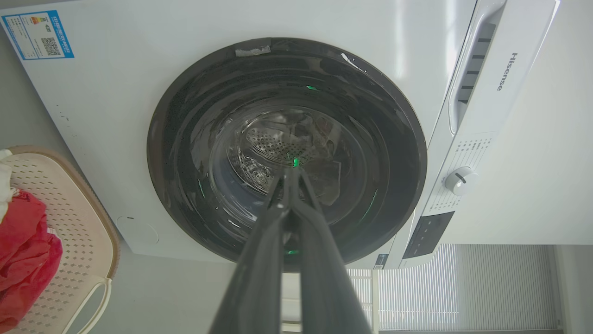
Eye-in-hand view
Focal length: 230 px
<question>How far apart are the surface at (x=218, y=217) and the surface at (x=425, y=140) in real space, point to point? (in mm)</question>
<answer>Roughly 431 millimetres</answer>
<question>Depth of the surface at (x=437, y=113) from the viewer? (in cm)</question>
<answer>Roughly 37.5 centimetres</answer>
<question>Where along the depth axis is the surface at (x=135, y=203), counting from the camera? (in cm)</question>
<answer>Roughly 53.9 centimetres</answer>
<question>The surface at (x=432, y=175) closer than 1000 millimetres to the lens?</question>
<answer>Yes</answer>
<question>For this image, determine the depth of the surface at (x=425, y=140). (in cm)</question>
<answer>Roughly 36.4 centimetres</answer>
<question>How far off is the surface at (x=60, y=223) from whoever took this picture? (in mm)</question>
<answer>Roughly 403 millimetres</answer>
